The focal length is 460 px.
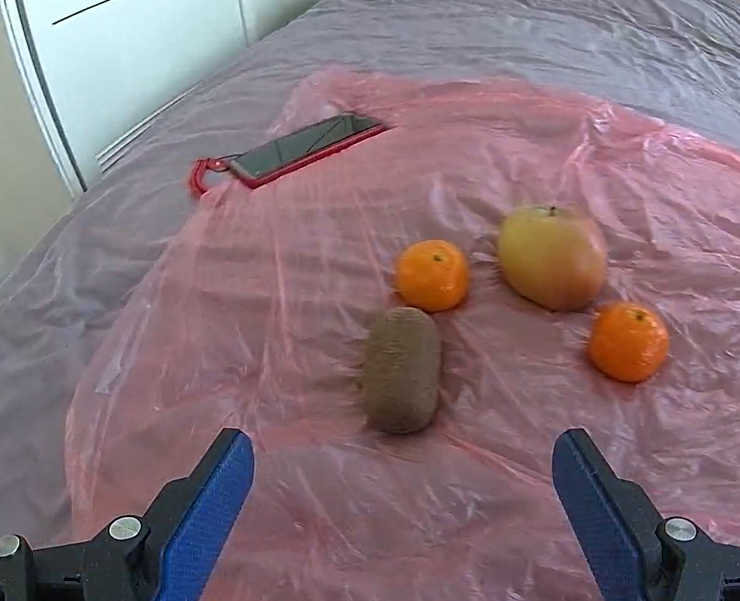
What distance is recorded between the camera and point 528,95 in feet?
1.379

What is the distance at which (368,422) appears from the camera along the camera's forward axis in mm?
225

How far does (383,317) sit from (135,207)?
0.947ft

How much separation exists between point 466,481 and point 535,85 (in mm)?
432

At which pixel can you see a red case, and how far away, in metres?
(308, 149), 0.438 metres

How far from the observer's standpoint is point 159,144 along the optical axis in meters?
0.488

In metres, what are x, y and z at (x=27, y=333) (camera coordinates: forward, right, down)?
(0.292, -0.278, 0.024)

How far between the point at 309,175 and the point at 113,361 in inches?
8.85

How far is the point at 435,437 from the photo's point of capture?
0.708 feet

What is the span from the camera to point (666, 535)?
0.063 meters

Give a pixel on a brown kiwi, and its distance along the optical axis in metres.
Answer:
(402, 381), 0.221 metres

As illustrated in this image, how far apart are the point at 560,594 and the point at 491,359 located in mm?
131

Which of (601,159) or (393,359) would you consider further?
(601,159)

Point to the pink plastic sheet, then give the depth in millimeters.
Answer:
[471,555], 167 millimeters

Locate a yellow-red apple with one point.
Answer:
(552, 256)

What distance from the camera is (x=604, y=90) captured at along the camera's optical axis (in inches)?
18.92

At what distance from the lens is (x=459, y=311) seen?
0.271 metres

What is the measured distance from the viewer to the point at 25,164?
0.679 meters

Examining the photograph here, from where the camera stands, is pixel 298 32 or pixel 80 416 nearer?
pixel 80 416

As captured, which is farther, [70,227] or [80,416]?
[70,227]

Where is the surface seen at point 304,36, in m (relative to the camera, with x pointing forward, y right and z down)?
(0.751, -0.130, -0.497)
